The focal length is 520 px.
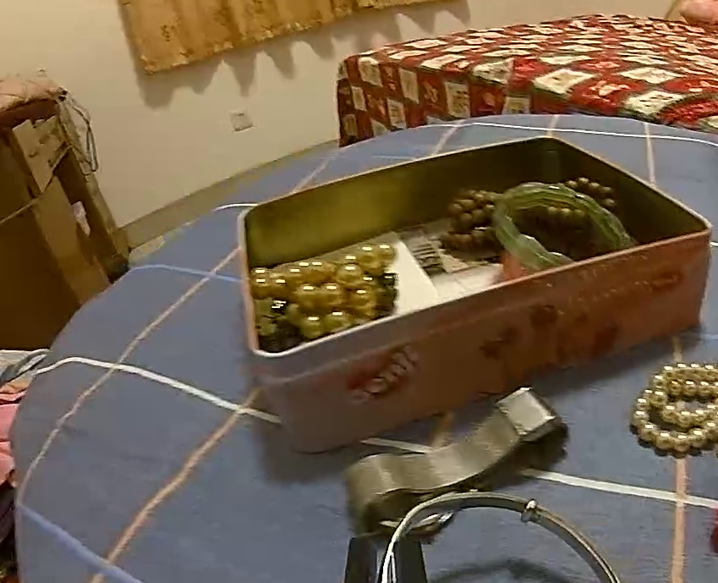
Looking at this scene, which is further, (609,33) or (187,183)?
(187,183)

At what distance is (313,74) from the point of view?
2.231 m

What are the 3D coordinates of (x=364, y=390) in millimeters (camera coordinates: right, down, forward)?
(2, 34, 179)

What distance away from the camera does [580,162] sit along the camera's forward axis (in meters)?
0.283

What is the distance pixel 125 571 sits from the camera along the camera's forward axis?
0.146 m

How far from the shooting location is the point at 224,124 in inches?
85.53

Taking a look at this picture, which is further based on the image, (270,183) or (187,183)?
(187,183)

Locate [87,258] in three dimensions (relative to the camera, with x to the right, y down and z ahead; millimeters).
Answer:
(-711, -121, 1249)

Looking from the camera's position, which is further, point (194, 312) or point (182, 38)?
point (182, 38)

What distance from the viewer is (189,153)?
2.164 meters

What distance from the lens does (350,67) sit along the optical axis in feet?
4.501

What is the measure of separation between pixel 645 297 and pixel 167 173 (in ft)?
7.391

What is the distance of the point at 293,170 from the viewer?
454 mm

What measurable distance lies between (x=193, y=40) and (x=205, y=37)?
0.049 metres

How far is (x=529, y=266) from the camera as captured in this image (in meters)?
0.236

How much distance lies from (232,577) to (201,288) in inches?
7.90

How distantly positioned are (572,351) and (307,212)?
0.563 ft
